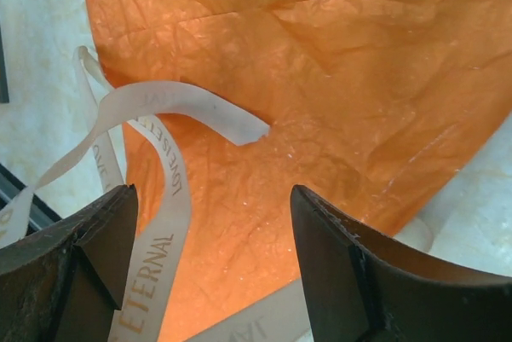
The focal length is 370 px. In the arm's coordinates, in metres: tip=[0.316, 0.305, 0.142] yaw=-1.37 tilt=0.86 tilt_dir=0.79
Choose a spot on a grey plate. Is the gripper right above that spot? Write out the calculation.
Grey plate: pixel (1, 90)
Spot straight below the gripper: (299, 148)
Gap right in the image ≈ -0.383 m
Gap up in the image ≈ 0.023 m
Image right, in the arm's axes = (cos(yaw), sin(yaw)) = (cos(-1.37), sin(-1.37)) = (0.199, -0.980)
Image up, in the arm's axes = (-sin(yaw), cos(yaw)) = (0.980, 0.199)
Move = gap right * image right + gap up * image up = -0.383 * (0.199, -0.980) + 0.023 * (0.980, 0.199) = (-0.054, 0.380) m
New position = tip + move = (0.316, 0.305) + (-0.054, 0.380) = (0.262, 0.685) m
Distance to move = sqrt((-0.054)^2 + 0.380^2) = 0.384 m
Lined up (within 0.02 m)? 0.384 >= 0.02, so no
